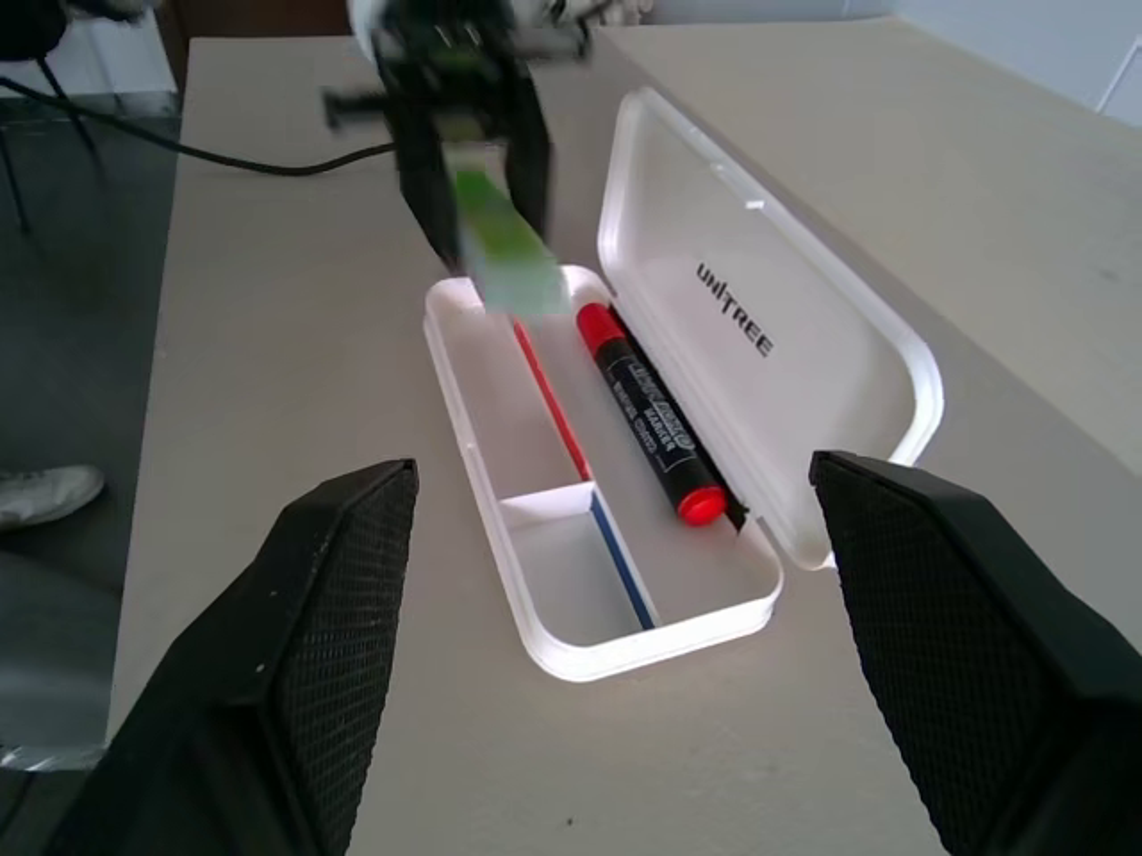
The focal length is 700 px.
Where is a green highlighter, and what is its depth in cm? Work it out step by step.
Location: (518, 275)
Endpoints: (464, 265), (532, 230)
Apparent span = √((532 − 464)² + (265 − 230)²) = 76 px
True span ≈ 2.6 cm
Distance from the camera = focal length × true span / apparent span = 700 × 2.6 / 76 = 23.9 cm
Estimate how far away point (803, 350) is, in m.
0.22
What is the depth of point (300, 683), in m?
0.06
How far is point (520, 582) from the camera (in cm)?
22.1
